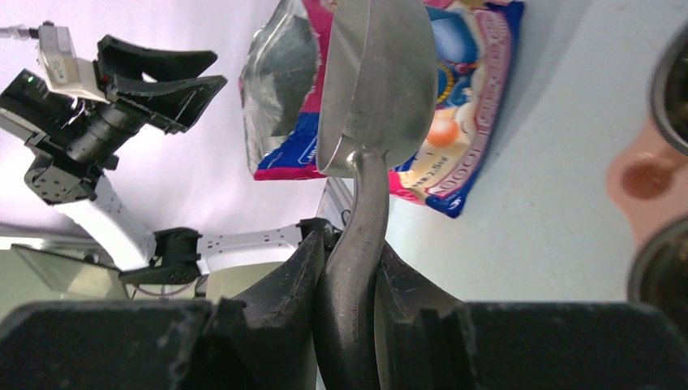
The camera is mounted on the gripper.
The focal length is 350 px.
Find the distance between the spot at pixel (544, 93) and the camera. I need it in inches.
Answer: 16.2 inches, roughly.
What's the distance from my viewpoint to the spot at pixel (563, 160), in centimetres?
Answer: Around 38.1 centimetres.
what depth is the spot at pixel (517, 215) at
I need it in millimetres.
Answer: Close to 428 millimetres.
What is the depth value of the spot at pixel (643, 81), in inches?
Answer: Roughly 12.6 inches from the viewpoint.
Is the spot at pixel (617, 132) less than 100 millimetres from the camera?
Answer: no
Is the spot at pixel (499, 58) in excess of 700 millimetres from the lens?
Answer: no
